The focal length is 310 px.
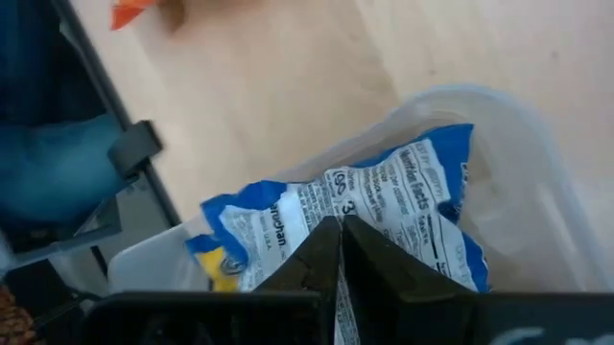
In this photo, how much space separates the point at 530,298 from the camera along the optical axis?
0.112ft

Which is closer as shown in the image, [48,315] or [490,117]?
[490,117]

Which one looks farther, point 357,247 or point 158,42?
point 158,42

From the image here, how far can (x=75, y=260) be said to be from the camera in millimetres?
1670

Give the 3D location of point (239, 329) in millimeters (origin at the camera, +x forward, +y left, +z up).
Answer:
(36, 8, -18)

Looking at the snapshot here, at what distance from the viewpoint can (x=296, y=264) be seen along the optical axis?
69mm

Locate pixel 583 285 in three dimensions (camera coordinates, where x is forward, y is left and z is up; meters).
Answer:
(0.143, -0.128, -0.052)

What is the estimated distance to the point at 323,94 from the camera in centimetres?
17.2

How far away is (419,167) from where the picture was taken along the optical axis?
0.108m

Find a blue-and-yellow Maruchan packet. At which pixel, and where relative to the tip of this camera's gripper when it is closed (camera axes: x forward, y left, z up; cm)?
(385, 216), offset (-0.3, -1.6, 0.4)

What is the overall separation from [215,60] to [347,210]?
14.1 centimetres

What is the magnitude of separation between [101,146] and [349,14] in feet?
1.676

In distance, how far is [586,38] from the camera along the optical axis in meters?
0.123

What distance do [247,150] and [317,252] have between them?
13.8 centimetres

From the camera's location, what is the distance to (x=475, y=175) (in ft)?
0.494

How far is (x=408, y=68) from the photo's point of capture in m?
0.152

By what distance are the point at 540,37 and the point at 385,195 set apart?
0.098 m

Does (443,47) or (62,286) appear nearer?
(443,47)
